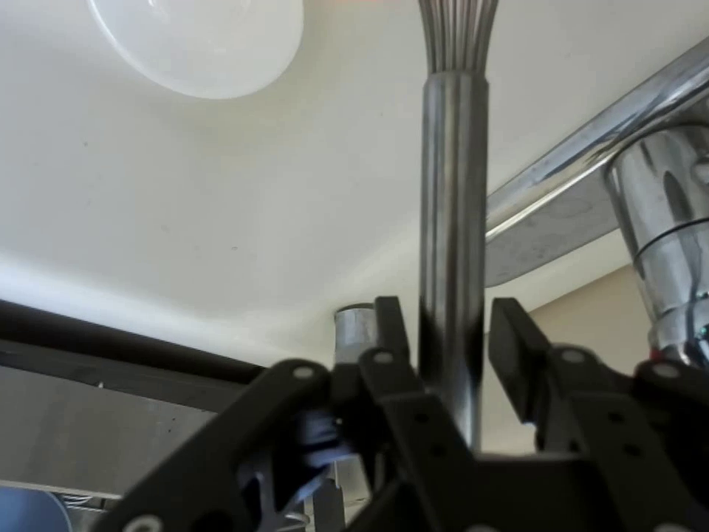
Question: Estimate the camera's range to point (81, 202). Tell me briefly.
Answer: Along the camera's viewing axis, point (81, 202) is 0.365 m out.

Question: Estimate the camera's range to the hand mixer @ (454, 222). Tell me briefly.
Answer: Along the camera's viewing axis, the hand mixer @ (454, 222) is 0.159 m out.

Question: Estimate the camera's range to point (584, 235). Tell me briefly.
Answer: Along the camera's viewing axis, point (584, 235) is 0.279 m out.

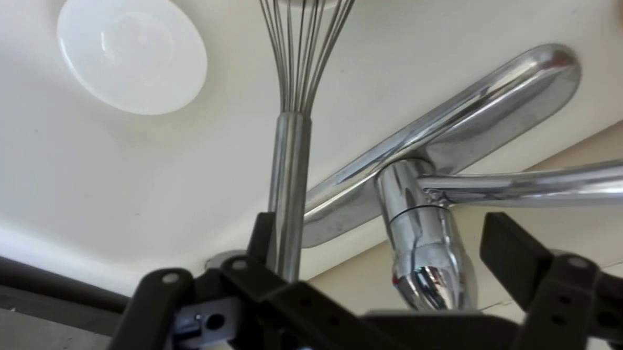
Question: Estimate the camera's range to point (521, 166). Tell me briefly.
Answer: Along the camera's viewing axis, point (521, 166) is 0.321 m out.

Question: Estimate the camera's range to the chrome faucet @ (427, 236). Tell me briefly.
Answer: Along the camera's viewing axis, the chrome faucet @ (427, 236) is 0.245 m out.

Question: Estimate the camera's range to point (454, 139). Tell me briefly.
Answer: Along the camera's viewing axis, point (454, 139) is 0.285 m out.

